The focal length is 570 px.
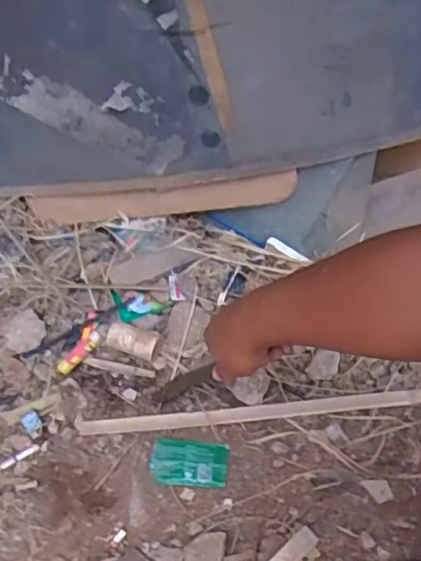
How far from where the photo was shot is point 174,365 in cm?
82.0

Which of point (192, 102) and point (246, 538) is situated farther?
point (192, 102)

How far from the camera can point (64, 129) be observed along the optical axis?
0.85 m

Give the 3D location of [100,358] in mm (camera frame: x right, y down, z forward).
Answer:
(-158, 114, 841)

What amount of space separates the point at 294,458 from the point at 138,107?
0.50 meters

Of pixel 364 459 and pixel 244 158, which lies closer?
pixel 364 459

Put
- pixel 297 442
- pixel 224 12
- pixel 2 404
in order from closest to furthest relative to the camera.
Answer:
pixel 224 12 → pixel 297 442 → pixel 2 404

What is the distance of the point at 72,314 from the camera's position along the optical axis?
0.87m

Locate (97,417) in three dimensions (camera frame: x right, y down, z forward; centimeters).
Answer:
(-15.3, 18.8, 78.3)

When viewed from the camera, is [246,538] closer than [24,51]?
Yes

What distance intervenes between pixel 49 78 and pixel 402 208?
526 millimetres

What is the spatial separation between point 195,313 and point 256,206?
18.5cm

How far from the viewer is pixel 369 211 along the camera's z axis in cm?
85.2

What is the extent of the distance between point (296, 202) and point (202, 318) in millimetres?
222

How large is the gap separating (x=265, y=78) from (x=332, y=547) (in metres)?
0.57

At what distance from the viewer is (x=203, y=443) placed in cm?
74.7

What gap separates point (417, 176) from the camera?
2.650ft

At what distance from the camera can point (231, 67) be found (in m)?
0.71

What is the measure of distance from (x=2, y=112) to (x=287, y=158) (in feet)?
1.37

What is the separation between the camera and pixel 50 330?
0.87m

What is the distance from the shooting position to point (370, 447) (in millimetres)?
727

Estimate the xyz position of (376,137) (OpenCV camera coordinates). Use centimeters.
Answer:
(22.3, -19.1, 76.3)

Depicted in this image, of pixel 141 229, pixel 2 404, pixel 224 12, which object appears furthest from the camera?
pixel 141 229
